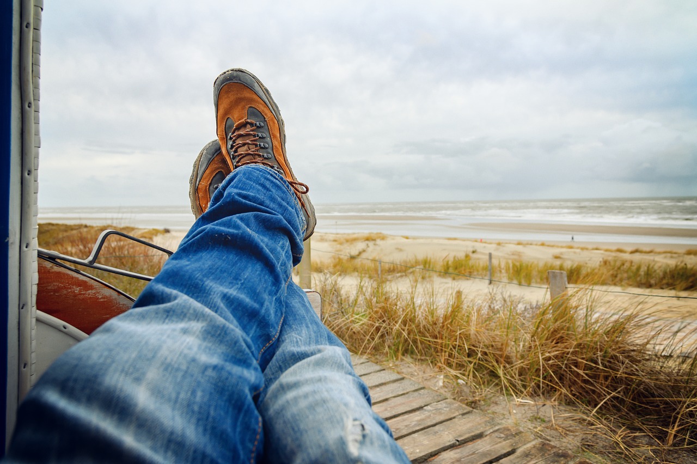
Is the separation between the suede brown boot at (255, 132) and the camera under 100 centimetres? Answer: Yes
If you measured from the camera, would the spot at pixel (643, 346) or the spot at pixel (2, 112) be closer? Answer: The spot at pixel (2, 112)
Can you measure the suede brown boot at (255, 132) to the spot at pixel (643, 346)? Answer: Roughly 63.9 centimetres
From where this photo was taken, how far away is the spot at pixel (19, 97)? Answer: Roughly 24.8 centimetres
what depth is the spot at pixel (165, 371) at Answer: Roughly 22.6 centimetres
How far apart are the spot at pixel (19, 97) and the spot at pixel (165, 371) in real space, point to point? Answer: Roughly 17.0 centimetres
